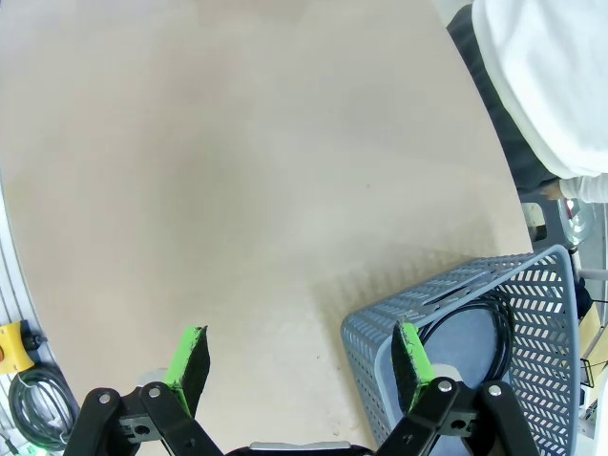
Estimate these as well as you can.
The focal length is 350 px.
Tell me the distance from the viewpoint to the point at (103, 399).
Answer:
About 7.9 cm.
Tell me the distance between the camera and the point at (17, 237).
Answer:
About 28.9 cm from the camera.
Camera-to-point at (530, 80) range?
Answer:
About 33.3 cm.
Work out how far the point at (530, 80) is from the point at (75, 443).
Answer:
About 49.4 cm apart.
